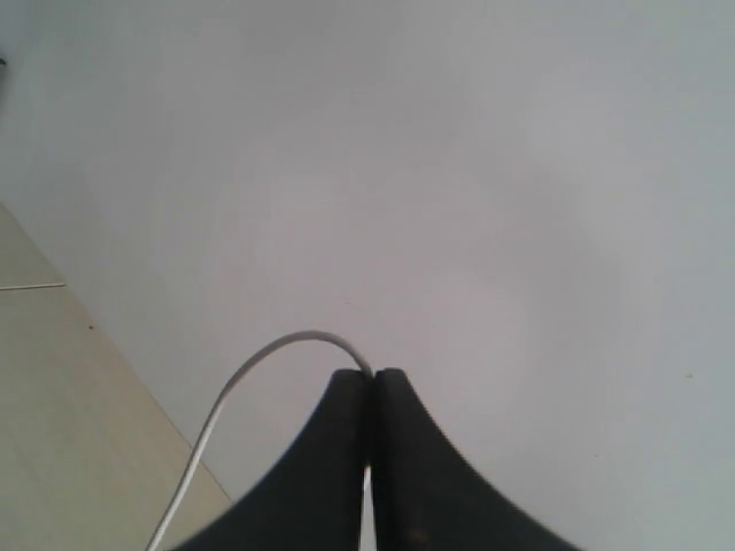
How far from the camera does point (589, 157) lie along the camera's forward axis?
1.710ft

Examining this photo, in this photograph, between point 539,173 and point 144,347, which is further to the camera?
point 144,347

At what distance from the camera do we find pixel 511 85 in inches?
21.98

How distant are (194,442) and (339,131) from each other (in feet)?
1.714

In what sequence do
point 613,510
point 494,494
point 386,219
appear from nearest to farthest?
point 494,494 → point 613,510 → point 386,219

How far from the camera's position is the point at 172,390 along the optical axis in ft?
2.901

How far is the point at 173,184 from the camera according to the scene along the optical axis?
0.861 meters

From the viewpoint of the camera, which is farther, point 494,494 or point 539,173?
point 539,173

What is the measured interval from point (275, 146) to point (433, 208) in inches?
9.75

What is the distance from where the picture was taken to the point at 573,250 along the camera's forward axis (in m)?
0.533

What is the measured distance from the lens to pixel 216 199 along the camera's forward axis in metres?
0.809

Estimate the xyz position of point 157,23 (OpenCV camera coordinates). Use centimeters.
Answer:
(-31.6, -34.9, 86.8)

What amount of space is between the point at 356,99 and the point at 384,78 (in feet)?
0.139

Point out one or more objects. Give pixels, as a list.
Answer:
- cable [214, 414]

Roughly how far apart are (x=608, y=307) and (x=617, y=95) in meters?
0.189

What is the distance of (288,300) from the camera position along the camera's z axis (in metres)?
0.739

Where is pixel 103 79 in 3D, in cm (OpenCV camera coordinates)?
(-43.8, -28.9, 95.5)

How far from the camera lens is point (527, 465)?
1.861ft
